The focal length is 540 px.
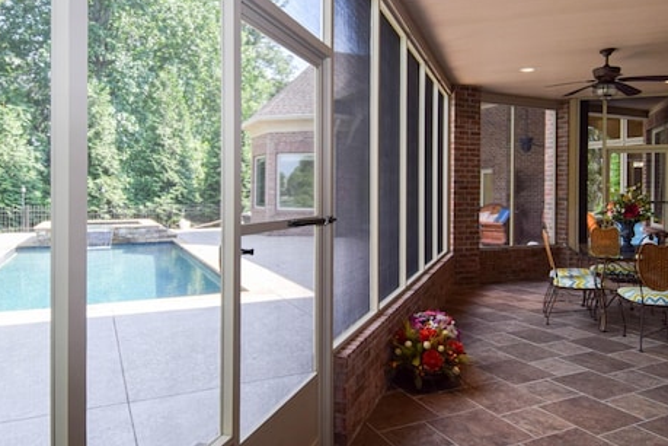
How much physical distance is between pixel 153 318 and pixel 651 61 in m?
6.31

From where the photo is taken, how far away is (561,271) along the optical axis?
18.1ft

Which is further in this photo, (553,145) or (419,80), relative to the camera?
(553,145)

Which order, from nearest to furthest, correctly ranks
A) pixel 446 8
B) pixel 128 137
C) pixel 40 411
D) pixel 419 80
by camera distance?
1. pixel 40 411
2. pixel 128 137
3. pixel 446 8
4. pixel 419 80

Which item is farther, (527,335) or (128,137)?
(527,335)

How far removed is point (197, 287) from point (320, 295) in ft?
3.32

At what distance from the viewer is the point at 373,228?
3418mm

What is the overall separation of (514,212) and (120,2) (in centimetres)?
739

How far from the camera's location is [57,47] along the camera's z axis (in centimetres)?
109

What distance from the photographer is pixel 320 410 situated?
2.66 m

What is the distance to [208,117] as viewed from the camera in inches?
66.1

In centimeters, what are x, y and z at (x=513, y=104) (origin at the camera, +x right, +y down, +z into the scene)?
(260, -173, 778)

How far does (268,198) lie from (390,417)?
163 centimetres

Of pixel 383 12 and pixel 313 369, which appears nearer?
pixel 313 369

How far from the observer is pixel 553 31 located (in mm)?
4748

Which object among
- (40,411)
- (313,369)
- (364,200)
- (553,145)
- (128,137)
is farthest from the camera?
(553,145)

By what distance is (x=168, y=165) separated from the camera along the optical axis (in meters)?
1.47

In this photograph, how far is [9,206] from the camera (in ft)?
3.38

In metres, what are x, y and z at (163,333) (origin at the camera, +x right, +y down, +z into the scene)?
(-0.46, 0.30, 1.48)

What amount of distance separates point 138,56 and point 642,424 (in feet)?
10.4

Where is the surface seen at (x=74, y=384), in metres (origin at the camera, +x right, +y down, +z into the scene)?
(-0.55, 0.34, 1.16)

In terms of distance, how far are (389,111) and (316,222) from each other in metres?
1.61

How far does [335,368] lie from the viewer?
2.71 metres
